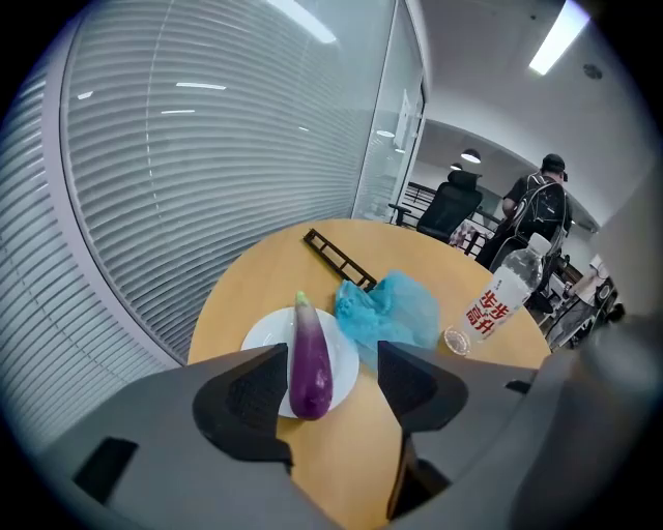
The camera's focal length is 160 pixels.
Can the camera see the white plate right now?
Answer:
Yes
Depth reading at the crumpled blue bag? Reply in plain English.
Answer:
Judging by eye, the crumpled blue bag is 238 mm from the camera.
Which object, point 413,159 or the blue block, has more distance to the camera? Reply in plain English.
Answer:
There isn't a blue block in this view.
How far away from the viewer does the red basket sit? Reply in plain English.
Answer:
I don't see any red basket in this image.
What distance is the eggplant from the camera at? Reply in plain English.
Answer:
The z-distance from the camera to the eggplant is 143 mm.
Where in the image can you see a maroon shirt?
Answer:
The camera can't see the maroon shirt from here.
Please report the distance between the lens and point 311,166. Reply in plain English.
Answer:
Seen from the camera, point 311,166 lies at a depth of 535 mm.
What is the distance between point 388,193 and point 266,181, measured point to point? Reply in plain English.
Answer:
A string stretched from point 388,193 to point 266,181 would measure 1601 mm.
